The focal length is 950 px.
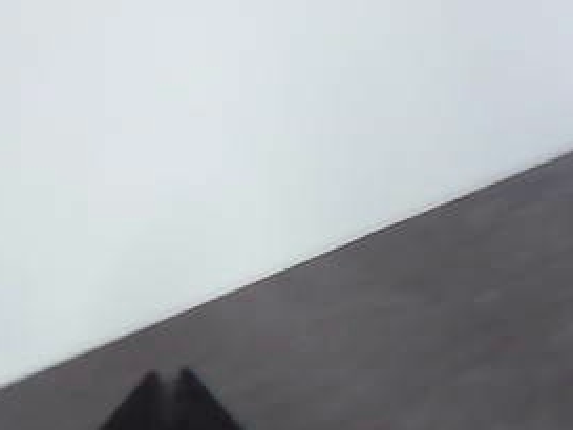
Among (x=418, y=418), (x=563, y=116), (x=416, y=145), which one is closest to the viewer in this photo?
(x=418, y=418)

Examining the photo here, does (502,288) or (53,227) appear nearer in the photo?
(53,227)

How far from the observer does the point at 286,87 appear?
790mm

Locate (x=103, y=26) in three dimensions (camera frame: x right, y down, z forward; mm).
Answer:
(-134, -139, 686)

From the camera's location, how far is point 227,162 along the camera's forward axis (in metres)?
0.786

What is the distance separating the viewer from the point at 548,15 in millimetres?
922

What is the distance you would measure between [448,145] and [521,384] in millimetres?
277

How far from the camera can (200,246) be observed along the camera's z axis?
2.634 feet

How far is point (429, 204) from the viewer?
931 millimetres

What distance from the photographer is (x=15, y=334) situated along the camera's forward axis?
2.422 feet

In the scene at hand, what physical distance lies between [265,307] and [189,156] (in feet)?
0.491

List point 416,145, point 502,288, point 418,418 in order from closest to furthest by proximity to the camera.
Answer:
point 418,418 < point 502,288 < point 416,145

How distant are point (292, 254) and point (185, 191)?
0.446 ft

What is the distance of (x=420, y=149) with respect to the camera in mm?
900

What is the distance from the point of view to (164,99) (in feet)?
2.405

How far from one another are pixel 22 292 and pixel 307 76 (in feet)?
0.960

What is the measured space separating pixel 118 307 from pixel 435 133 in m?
0.337

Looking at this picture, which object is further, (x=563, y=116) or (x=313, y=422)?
(x=563, y=116)

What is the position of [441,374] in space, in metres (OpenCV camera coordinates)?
(0.112, 0.116, 0.726)

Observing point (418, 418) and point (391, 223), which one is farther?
point (391, 223)

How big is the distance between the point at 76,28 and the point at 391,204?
36.2 cm

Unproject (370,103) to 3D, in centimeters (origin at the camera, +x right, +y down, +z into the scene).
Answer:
(7.3, -9.8, 84.5)

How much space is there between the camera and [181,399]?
11.2 centimetres
